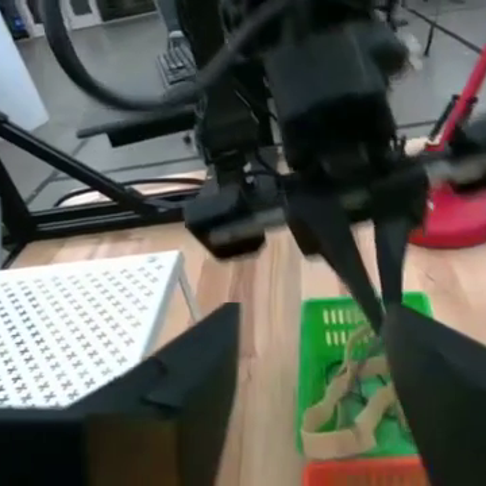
**Question:** Out of the green tray located at (332, 317) and the orange bin located at (374, 467), which is closer to where the gripper's fingertips are?
**Answer:** The orange bin

**Question:** Taking the orange bin located at (374, 467) as the reference point, is the white perforated board located at (30, 335) to the right or to the left in the picture?
**Answer:** Left

**Question:** which way vertically in the image should the gripper go to back away from the white perforated board located at (30, 335), down or up?
**Answer:** Up

